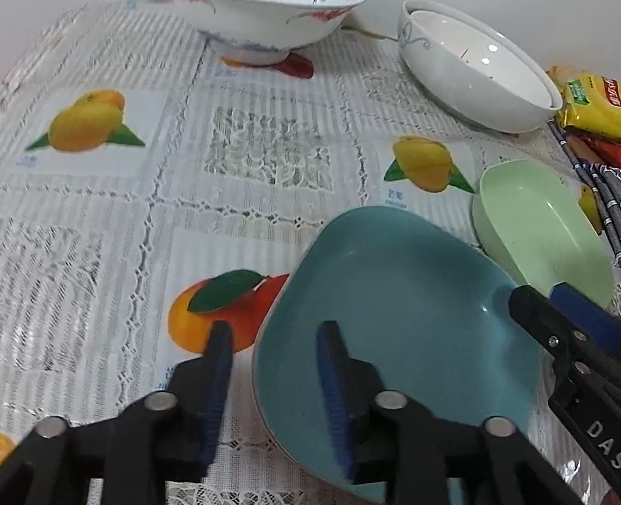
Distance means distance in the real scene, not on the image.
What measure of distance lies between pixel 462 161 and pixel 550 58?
0.349 metres

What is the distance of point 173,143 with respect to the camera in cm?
21.7

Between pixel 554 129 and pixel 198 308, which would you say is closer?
pixel 198 308

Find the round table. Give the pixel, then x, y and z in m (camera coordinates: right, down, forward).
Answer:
(89, 206), at (-0.124, -0.025, 0.180)

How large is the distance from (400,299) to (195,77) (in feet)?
0.732

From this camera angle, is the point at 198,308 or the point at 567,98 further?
the point at 567,98

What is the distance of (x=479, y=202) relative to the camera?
0.239 metres

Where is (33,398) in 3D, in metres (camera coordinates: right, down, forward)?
(-0.126, 0.070, 0.125)

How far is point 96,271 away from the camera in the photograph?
164mm

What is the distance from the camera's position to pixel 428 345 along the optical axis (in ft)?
0.604

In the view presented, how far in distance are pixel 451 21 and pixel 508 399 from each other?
40.2cm

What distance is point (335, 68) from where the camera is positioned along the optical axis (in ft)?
1.026

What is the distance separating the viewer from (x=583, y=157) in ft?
1.216

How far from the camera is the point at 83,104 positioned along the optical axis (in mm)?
214

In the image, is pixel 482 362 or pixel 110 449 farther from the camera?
pixel 482 362

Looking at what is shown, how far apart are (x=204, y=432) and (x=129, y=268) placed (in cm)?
12.4

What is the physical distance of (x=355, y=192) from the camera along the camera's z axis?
0.232 m

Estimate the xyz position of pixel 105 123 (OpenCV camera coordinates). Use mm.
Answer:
(-138, -88, 211)
